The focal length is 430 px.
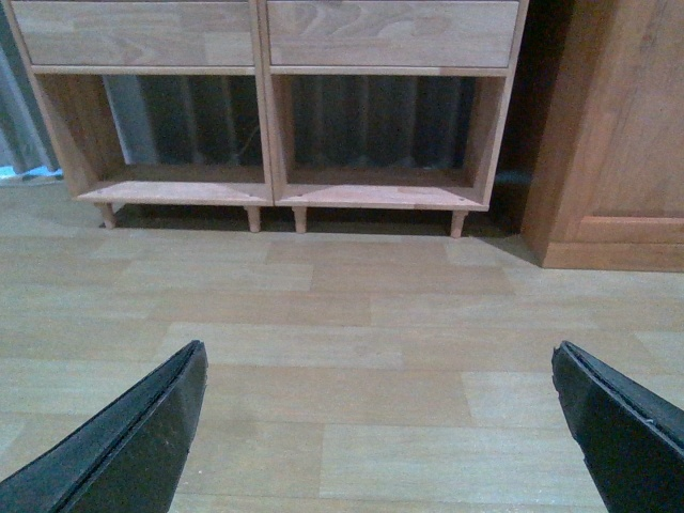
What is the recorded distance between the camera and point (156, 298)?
982mm

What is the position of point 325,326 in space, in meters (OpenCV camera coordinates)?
(-0.036, 0.139, 0.912)

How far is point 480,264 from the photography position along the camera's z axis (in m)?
1.140

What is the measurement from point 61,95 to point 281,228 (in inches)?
26.70

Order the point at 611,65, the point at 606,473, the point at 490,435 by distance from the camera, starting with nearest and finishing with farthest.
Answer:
the point at 606,473
the point at 490,435
the point at 611,65

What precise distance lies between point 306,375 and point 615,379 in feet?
2.438

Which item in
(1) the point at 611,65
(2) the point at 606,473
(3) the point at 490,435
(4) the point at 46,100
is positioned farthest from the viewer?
(4) the point at 46,100

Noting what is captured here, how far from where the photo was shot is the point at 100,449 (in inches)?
2.60

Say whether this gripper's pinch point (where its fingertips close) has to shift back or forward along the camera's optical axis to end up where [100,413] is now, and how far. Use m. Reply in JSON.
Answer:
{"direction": "back", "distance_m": 0.028}

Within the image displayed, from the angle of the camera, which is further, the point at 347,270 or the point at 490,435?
the point at 347,270

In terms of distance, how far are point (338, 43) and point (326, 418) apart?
2.609 ft

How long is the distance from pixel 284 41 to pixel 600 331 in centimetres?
94.2

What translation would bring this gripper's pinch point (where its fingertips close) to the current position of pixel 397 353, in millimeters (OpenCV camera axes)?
(101, 160, 745)

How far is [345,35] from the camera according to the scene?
3.114 feet

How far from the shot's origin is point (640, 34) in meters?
0.826

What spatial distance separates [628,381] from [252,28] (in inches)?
41.44

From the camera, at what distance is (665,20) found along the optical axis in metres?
0.816

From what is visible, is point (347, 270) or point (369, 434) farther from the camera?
point (347, 270)

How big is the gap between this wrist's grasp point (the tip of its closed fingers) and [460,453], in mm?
646

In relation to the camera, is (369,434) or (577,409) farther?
(369,434)

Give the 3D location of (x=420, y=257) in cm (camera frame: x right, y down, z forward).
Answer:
(21.5, -1.2, 117.2)

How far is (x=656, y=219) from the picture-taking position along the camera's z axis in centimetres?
102.0

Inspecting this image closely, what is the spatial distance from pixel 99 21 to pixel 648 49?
3.822 ft

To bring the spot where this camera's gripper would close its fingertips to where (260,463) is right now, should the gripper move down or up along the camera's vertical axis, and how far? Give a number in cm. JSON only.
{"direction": "down", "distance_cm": 28.2}

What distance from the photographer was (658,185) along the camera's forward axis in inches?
38.73

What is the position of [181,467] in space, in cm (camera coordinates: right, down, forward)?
(-3.4, 4.4, 8.9)

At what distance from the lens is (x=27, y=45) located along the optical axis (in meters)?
0.978
